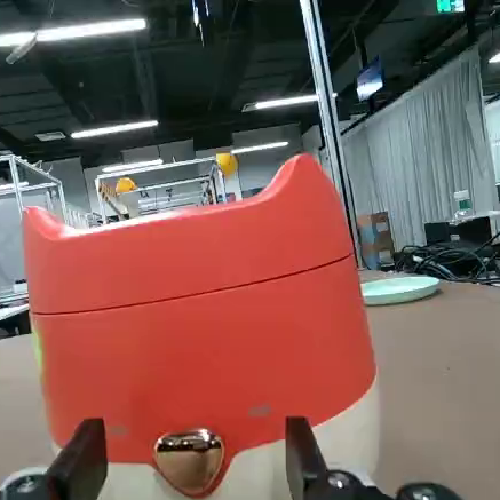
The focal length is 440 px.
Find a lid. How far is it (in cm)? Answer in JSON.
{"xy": [285, 231], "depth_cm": 17.0}
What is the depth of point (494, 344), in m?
0.485
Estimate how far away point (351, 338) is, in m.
0.192
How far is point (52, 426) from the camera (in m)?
0.201
